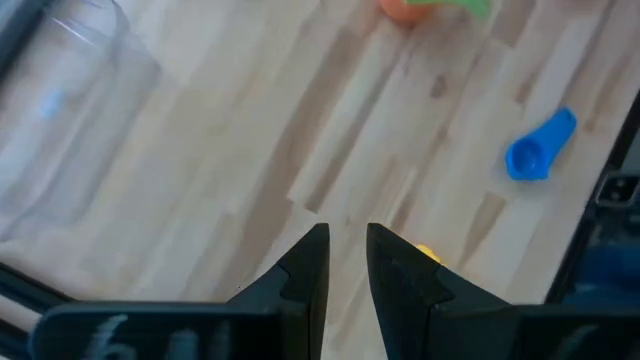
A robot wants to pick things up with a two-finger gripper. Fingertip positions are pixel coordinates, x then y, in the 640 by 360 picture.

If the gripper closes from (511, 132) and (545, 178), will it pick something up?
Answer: Yes

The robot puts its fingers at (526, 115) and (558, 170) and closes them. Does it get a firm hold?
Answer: Yes

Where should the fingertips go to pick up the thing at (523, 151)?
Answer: [[518, 118], [558, 169]]

